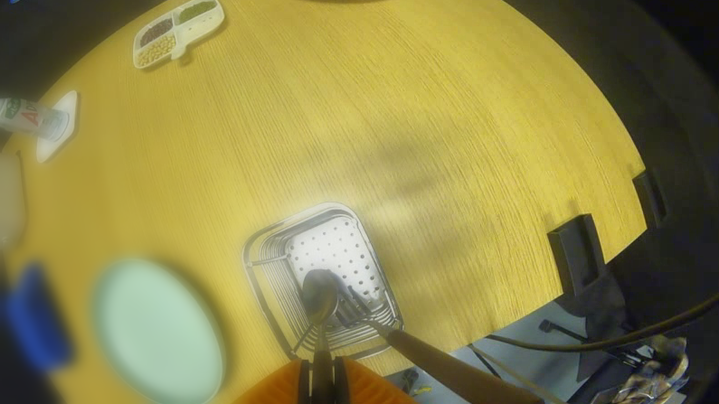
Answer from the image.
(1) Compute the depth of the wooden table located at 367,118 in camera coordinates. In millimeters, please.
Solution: 283 mm
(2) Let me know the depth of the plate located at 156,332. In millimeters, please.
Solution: 251 mm
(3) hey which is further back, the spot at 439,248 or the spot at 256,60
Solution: the spot at 256,60
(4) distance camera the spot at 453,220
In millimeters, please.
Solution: 261 mm
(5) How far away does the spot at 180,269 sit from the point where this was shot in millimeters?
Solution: 266 mm
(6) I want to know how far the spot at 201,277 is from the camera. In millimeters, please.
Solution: 264 mm
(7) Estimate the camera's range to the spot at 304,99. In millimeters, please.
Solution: 292 mm
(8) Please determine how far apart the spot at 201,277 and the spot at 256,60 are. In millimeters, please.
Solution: 298 mm
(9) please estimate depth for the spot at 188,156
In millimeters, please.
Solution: 289 mm
